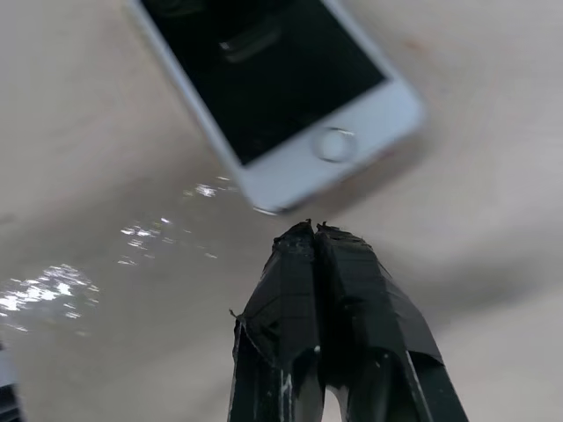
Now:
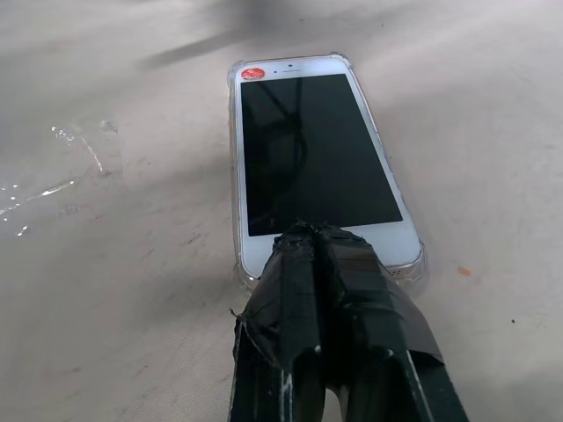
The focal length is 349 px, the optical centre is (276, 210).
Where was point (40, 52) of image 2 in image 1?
out of view
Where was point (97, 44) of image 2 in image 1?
out of view
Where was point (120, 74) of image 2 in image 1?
out of view
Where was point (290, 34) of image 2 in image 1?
out of view
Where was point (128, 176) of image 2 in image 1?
out of view
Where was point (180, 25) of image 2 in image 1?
out of view
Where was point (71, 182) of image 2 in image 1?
out of view
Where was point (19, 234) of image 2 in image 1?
out of view
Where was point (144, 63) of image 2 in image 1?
out of view
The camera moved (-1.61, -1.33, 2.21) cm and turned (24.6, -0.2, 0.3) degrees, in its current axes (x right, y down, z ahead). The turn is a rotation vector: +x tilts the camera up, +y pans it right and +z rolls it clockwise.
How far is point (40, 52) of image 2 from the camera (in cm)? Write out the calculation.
Match in image 1: out of view, so can't triangulate
Depth by eye ~ 18.7 cm
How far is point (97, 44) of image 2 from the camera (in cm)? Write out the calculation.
Match in image 1: out of view, so can't triangulate
Depth by eye ~ 18.9 cm
